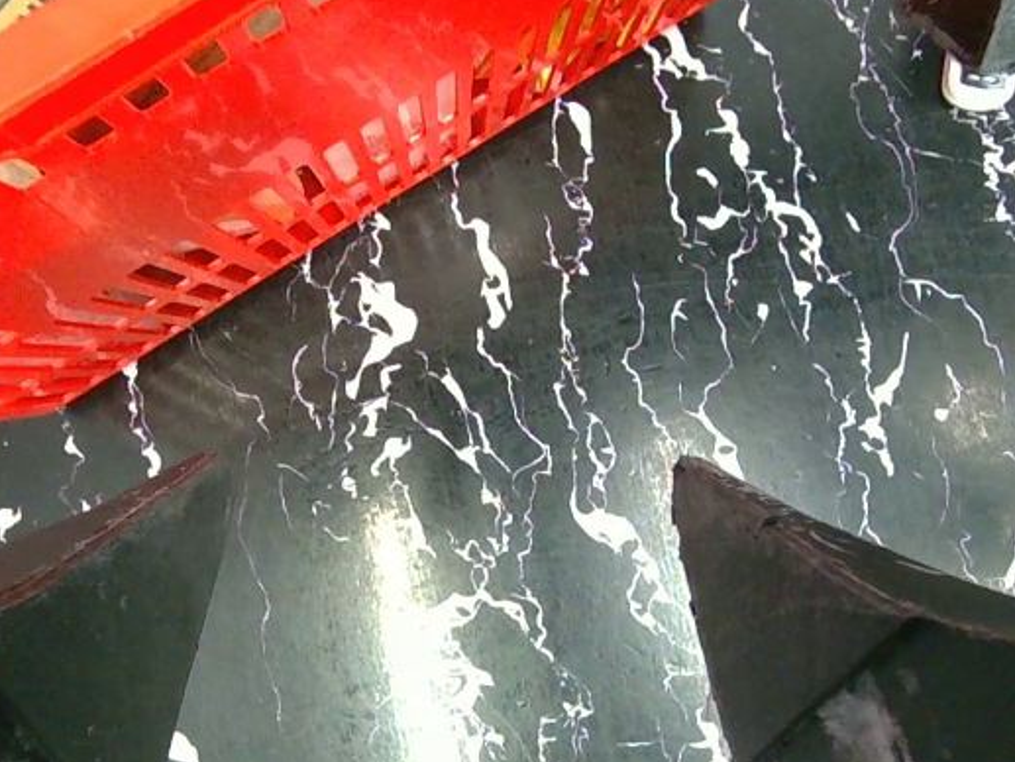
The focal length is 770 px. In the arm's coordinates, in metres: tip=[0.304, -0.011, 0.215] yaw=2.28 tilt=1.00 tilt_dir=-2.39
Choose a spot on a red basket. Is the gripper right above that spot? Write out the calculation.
Red basket: at (46, 205)
Spot straight below the gripper: (479, 473)
Gap right in the picture ≈ -0.102 m
Gap up in the picture ≈ 0.064 m
Picture right, in the arm's axes = (cos(yaw), sin(yaw)) = (cos(2.28), sin(2.28)) = (-0.651, 0.759)
Picture up, in the arm's axes = (-sin(yaw), cos(yaw)) = (-0.759, -0.651)
Move = gap right × picture right + gap up × picture up = -0.102 × (-0.651, 0.759) + 0.064 × (-0.759, -0.651) = (0.018, -0.119) m
Target = tip + move = (0.304, -0.011) + (0.018, -0.119) = (0.322, -0.130) m
Distance to move = √(0.018² + (-0.119)²) = 0.120 m
Lined up (within 0.02 m)? 0.120 ≥ 0.02, so no
